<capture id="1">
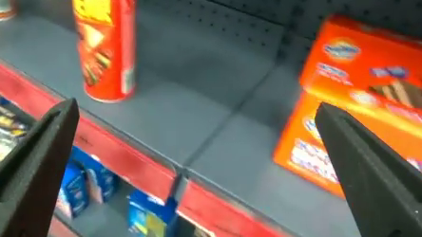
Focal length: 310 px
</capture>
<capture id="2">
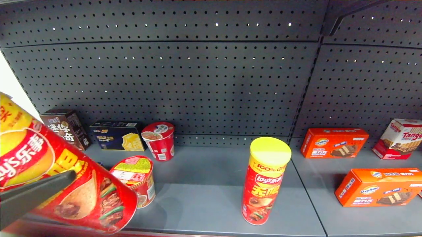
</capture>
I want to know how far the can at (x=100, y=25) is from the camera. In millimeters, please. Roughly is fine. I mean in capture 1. 326 millimetres.
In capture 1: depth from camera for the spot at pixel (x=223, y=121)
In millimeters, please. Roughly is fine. 391 millimetres.
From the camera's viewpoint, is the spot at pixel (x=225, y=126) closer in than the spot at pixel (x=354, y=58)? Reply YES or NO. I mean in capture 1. YES.
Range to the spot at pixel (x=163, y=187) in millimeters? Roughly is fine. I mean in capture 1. 333 millimetres.
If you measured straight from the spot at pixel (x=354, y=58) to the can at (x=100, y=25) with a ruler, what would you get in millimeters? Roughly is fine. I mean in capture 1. 363 millimetres.
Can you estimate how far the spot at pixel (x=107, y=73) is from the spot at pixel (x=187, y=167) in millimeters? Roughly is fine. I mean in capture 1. 148 millimetres.
